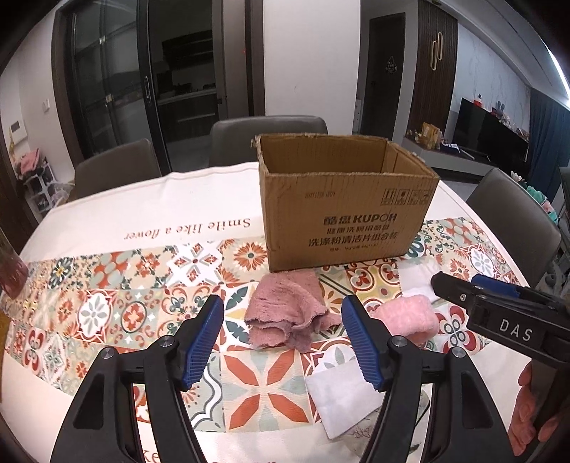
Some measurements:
Determine whether the limp dusty-pink cloth seen at (287, 313) is narrower than 160 mm.
=> yes
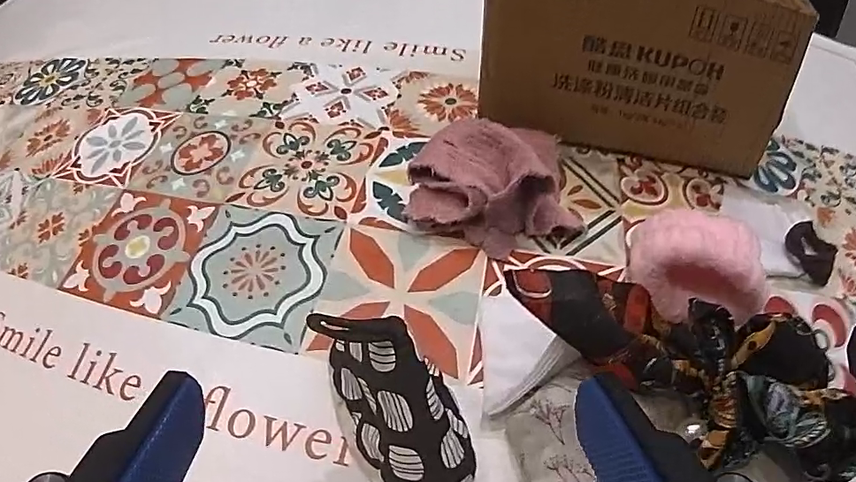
Determine whether the dusty pink knitted cloth seen at (485, 179) is narrower than 70 mm.
=> no
